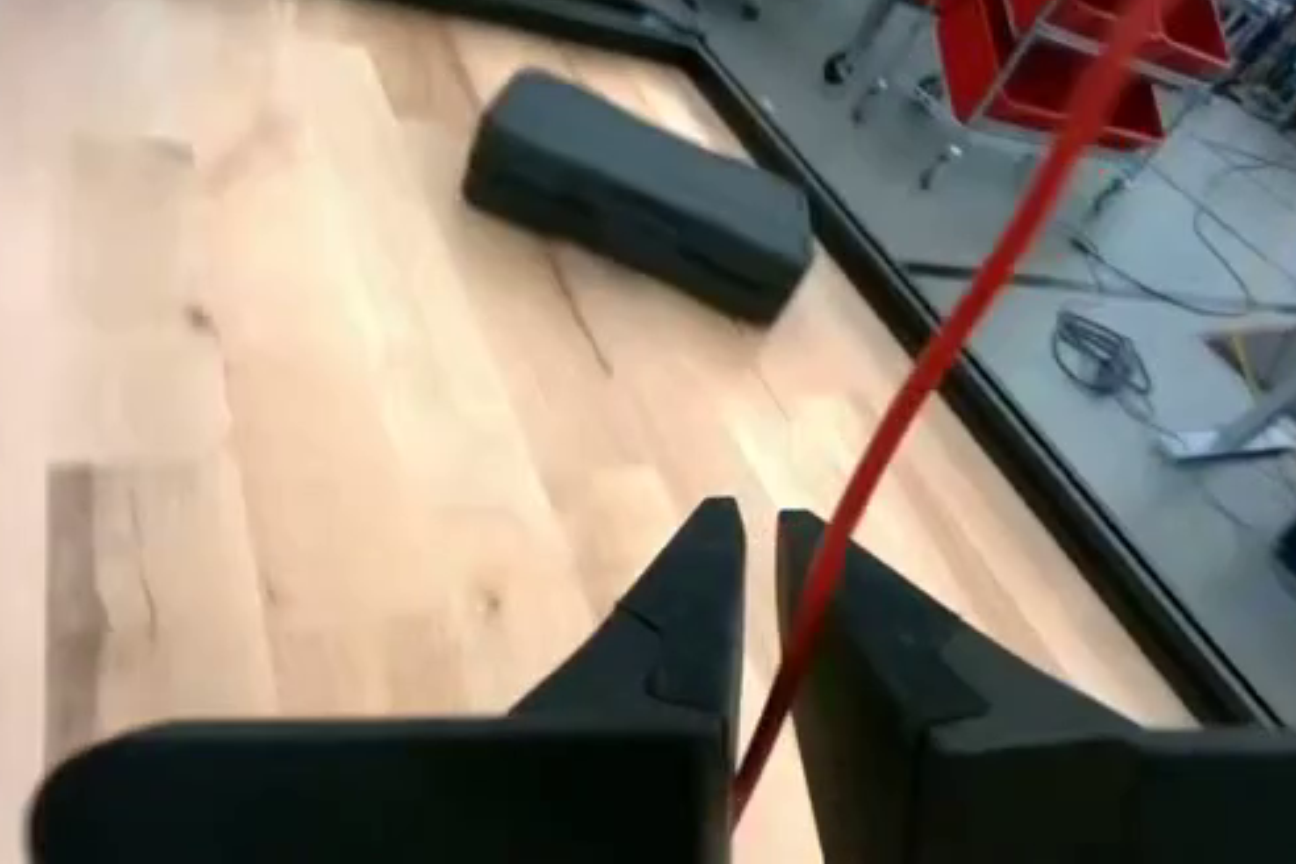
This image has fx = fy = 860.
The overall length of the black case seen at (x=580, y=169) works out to 15.3 centimetres.
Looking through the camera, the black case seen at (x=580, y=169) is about 36.4 centimetres away.
